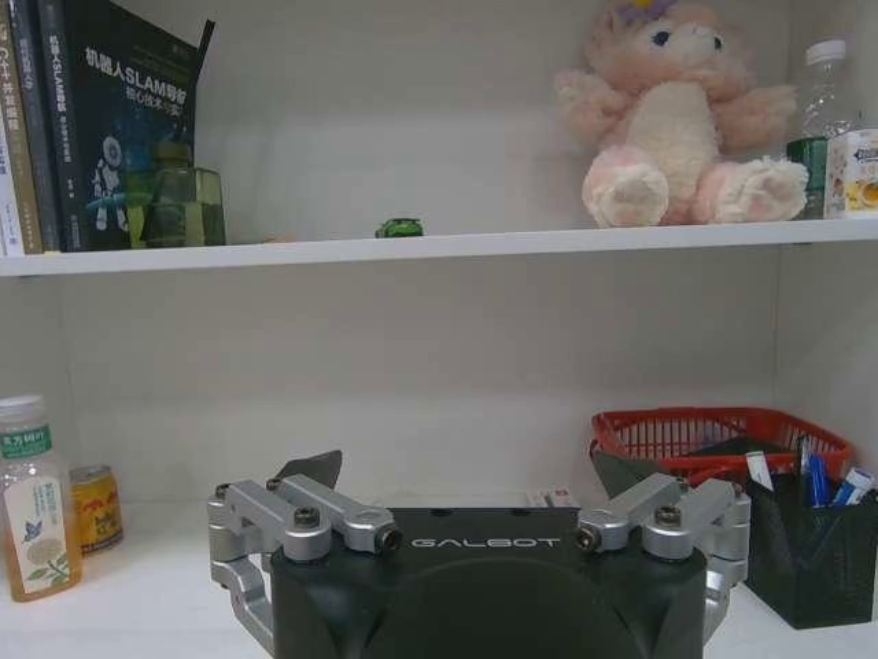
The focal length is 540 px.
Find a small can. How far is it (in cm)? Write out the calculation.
Pixel: (96, 490)
Edges: (91, 467), (103, 547)
Span in pixels = √((103 - 91)² + (547 - 467)²) = 81 px
True span ≈ 9.5 cm
Distance from the camera = focal length × true span / span in pixels = 540 × 9.5 / 81 = 63.3 cm
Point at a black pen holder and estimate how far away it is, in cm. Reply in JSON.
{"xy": [812, 555], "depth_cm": 45.5}
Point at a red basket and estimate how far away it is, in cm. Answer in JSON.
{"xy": [660, 435], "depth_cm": 71.8}
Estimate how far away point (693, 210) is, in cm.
54.3
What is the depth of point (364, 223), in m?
0.704
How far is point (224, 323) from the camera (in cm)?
73.1
